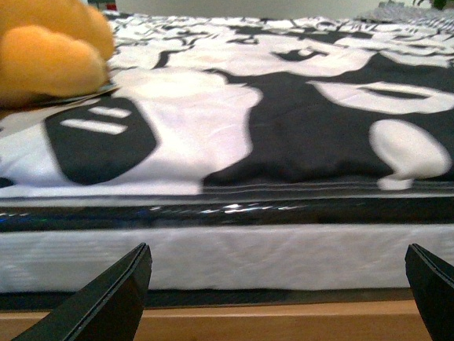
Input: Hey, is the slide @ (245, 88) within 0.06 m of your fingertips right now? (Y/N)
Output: not in view
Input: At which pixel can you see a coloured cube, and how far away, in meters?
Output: can't see any coloured cube
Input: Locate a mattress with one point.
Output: (251, 257)
